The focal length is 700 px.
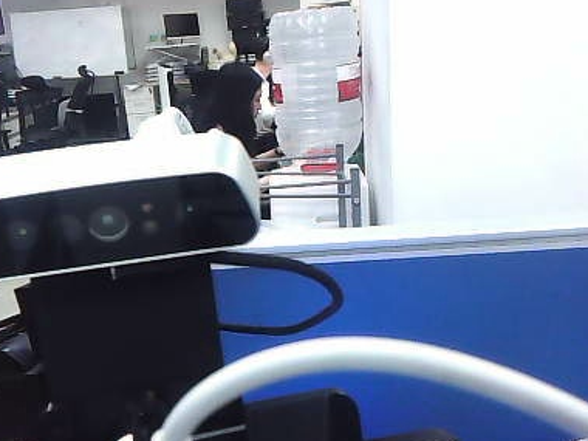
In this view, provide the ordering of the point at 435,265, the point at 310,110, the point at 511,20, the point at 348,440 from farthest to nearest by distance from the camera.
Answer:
the point at 310,110, the point at 511,20, the point at 435,265, the point at 348,440

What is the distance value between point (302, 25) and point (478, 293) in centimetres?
166.6

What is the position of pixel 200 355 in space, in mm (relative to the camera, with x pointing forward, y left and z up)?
(200, 27, -39)

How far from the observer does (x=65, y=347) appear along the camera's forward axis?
195 millimetres

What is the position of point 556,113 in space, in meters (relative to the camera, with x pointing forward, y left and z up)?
(1.650, -0.587, 0.240)

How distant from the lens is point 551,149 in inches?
65.81

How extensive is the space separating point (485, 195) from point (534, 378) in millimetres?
1102

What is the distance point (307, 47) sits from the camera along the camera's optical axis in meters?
2.16

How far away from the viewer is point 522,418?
660 mm

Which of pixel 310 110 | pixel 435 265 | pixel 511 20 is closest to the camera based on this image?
pixel 435 265

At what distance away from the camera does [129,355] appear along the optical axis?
0.20 metres

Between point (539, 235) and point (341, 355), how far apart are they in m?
0.55

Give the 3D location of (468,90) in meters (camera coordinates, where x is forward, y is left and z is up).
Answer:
(1.635, -0.390, 0.293)

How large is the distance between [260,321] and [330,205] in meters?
1.46

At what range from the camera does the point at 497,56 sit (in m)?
1.61

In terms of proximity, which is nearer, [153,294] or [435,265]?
[153,294]

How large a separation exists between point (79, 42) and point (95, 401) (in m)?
6.16

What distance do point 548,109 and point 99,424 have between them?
160.5 centimetres

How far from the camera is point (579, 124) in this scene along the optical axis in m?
1.66

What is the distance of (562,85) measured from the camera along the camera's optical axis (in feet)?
5.36

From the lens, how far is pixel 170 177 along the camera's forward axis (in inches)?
6.63

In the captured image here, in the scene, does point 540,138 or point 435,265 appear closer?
point 435,265

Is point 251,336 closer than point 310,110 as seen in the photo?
Yes
